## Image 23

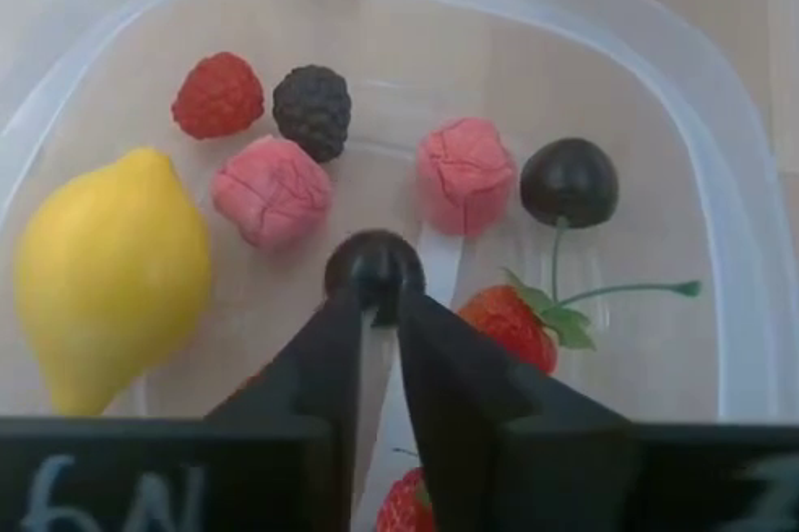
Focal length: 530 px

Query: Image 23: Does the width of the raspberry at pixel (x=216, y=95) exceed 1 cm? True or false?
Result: True.
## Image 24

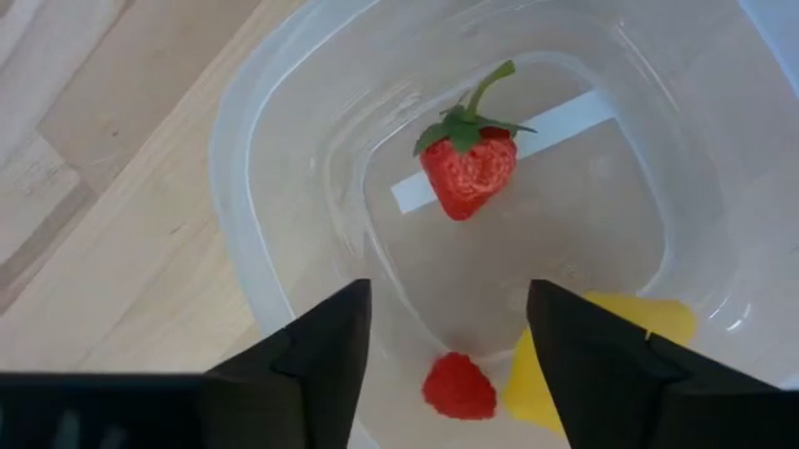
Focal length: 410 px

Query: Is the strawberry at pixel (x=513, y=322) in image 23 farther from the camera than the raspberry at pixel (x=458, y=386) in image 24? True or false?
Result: False.
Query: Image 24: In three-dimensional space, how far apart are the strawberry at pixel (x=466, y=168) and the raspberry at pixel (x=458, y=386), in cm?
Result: 8.6 cm.
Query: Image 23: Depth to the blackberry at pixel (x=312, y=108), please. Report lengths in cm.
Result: 14.7 cm.
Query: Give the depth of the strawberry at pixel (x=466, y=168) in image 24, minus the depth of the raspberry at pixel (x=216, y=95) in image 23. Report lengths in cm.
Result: -2.0 cm.
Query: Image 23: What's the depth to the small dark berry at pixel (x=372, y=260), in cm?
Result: 12.9 cm.
